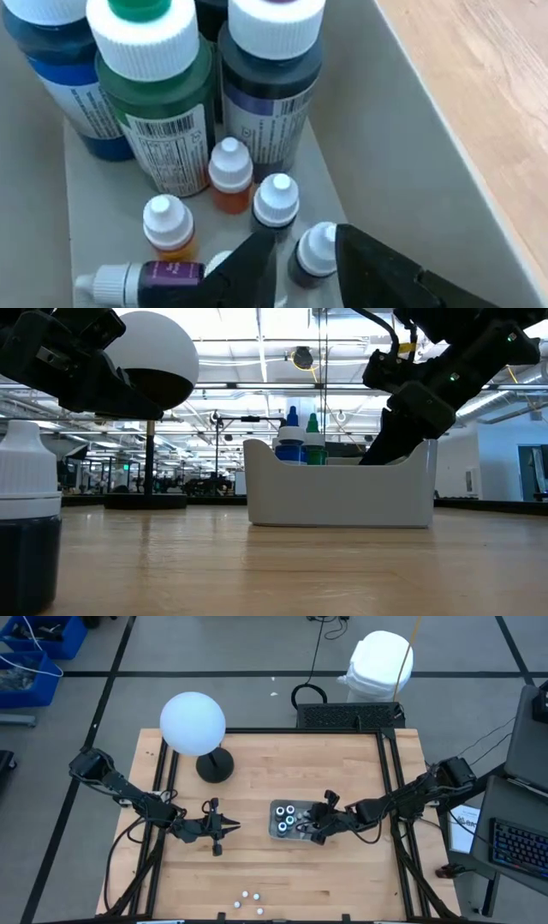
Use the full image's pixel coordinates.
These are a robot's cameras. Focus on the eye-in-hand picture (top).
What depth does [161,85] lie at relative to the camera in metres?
0.104

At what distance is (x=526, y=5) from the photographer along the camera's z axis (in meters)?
0.276

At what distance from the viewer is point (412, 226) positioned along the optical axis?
12.7 cm

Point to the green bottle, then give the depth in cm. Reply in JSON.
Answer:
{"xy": [152, 78], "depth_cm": 10.0}

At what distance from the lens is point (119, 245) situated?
0.520 ft

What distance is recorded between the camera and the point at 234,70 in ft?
0.371

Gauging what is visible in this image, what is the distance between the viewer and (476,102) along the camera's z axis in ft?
0.736

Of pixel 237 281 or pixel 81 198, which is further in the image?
pixel 81 198

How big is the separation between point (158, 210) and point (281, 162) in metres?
0.060

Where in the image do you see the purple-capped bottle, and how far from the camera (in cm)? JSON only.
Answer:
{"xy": [269, 66], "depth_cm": 11.3}

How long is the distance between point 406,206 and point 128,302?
0.362 feet

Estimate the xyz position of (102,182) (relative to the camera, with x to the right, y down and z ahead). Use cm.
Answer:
(-8.1, 1.3, 17.1)

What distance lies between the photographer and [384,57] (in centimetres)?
12.8

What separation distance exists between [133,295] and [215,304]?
0.302ft

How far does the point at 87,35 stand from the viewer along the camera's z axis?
0.359ft

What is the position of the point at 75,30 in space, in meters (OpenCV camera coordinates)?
(-0.058, -0.036, 0.108)

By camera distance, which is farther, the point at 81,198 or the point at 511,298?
the point at 81,198

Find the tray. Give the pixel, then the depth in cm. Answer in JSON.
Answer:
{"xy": [412, 174], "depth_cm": 12.3}

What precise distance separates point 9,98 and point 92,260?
0.073 metres
